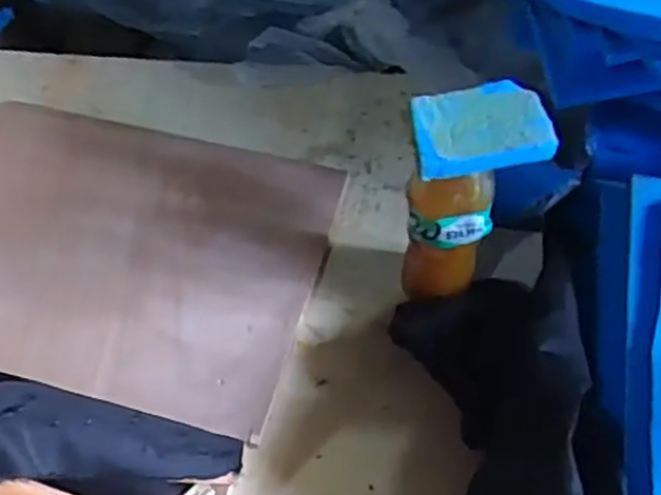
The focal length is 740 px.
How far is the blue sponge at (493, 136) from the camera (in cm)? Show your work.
Endpoints: (414, 145), (551, 120)
Physical size ≈ 11.4 cm
Size in the image = sqrt((551 - 414)^2 + (145 - 120)^2) = 139 px
Depth = focal length * physical size / size in the image = 740 * 11.4 / 139 = 60.7 cm
